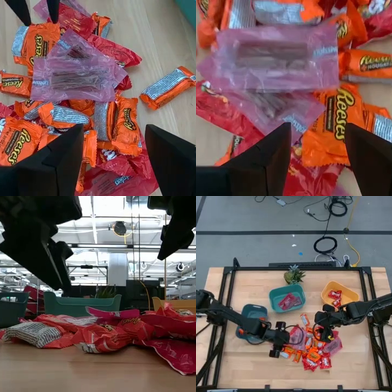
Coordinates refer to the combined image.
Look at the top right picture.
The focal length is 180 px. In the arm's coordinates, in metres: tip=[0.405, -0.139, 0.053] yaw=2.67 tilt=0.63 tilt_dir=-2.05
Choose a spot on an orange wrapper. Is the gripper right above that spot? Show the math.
Orange wrapper: pixel (332, 128)
Spot straight below the gripper: (317, 135)
Offset right in the image: about 0.012 m
Offset up in the image: about 0.006 m
Image right, in the arm's axes = (cos(yaw), sin(yaw)) = (cos(2.67), sin(2.67)) = (-0.891, 0.454)
Image up, in the arm's axes = (-sin(yaw), cos(yaw)) = (-0.454, -0.891)
Move = offset right * image right + offset up * image up = 0.012 * (-0.891, 0.454) + 0.006 * (-0.454, -0.891) = (-0.013, 0.000) m
New position = tip + move = (0.405, -0.139) + (-0.013, 0.000) = (0.392, -0.139) m
Length of the move = sqrt((-0.013)^2 + 0.000^2) = 0.013 m
Lined up (within 0.02 m)? 0.013 < 0.02, so yes
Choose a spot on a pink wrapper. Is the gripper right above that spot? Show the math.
Pink wrapper: pixel (272, 57)
Spot straight below the gripper: (317, 135)
Offset right in the image: about -0.039 m
Offset up in the image: about 0.066 m
Image right, in the arm's axes = (cos(yaw), sin(yaw)) = (cos(2.67), sin(2.67)) = (-0.891, 0.454)
Image up, in the arm's axes = (-sin(yaw), cos(yaw)) = (-0.454, -0.891)
Move = offset right * image right + offset up * image up = -0.039 * (-0.891, 0.454) + 0.066 * (-0.454, -0.891) = (0.005, -0.077) m
New position = tip + move = (0.405, -0.139) + (0.005, -0.077) = (0.410, -0.216) m
Length of the move = sqrt(0.005^2 + (-0.077)^2) = 0.077 m
Lined up (within 0.02 m)? 0.077 >= 0.02, so no
